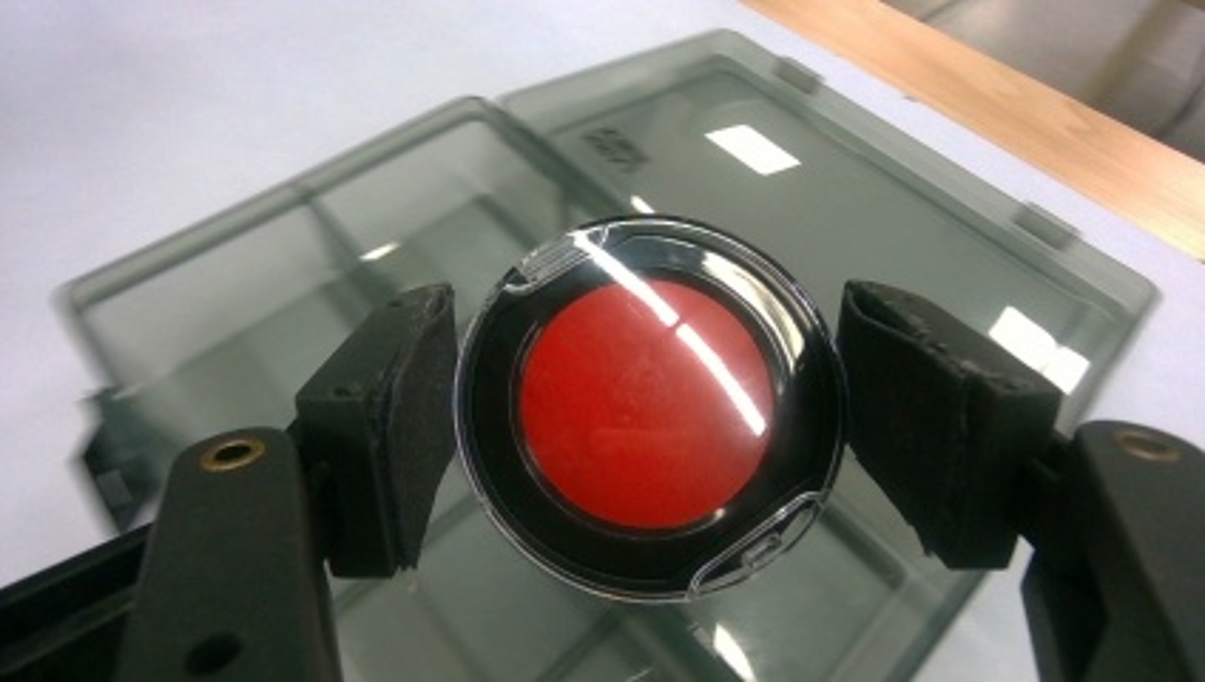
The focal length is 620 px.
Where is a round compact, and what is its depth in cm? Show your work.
Pixel: (649, 387)
Edge pixels: (456, 409), (842, 409)
Apparent span = 842 - 456 = 386 px
Physical span ~ 5.3 cm
Distance from the camera = focal length * physical span / apparent span = 620 * 5.3 / 386 = 8.5 cm
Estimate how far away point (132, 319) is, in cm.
19.9
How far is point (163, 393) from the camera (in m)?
0.185
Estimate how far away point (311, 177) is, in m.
0.234
